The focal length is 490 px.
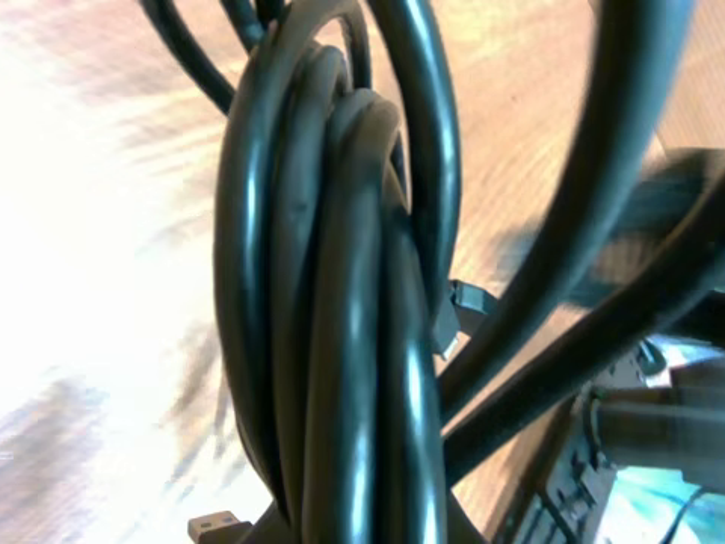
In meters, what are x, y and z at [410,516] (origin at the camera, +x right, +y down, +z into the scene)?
(0.006, 0.029, 0.058)

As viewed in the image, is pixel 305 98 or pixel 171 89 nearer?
pixel 305 98

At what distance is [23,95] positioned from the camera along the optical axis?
0.238 meters

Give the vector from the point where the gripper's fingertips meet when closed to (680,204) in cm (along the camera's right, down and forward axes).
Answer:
(10.0, -5.5, 5.8)

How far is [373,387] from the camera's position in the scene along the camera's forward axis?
6.7cm

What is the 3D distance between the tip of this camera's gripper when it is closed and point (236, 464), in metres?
0.185

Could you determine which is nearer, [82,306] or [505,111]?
[82,306]

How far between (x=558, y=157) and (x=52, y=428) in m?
0.524

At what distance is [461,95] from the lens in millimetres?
460

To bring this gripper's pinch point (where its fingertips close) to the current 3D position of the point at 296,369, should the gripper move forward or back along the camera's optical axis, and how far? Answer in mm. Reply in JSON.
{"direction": "back", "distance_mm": 21}

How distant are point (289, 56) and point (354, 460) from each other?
0.066 metres

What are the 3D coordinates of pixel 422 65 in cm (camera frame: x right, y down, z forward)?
(0.9, -3.0, 7.2)

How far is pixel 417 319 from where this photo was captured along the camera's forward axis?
72 mm

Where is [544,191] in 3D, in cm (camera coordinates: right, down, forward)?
(19.2, -8.5, 51.0)

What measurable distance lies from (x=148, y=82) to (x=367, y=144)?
0.245 m

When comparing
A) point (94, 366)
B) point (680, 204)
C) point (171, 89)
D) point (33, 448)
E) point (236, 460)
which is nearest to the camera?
point (680, 204)

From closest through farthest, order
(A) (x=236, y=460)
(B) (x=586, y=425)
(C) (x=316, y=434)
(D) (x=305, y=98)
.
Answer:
(C) (x=316, y=434) < (D) (x=305, y=98) < (A) (x=236, y=460) < (B) (x=586, y=425)

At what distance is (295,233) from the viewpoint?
0.076 metres

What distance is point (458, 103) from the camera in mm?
455

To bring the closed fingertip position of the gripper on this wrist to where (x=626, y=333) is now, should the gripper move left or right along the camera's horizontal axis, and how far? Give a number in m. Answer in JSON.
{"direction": "right", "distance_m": 0.035}

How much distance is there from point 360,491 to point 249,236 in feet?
0.134

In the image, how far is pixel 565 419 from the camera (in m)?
0.394

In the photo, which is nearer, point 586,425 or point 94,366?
point 94,366

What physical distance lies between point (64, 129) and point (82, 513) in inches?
7.04

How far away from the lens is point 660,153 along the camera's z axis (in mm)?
766

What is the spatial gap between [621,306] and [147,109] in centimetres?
27.4

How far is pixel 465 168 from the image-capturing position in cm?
43.7
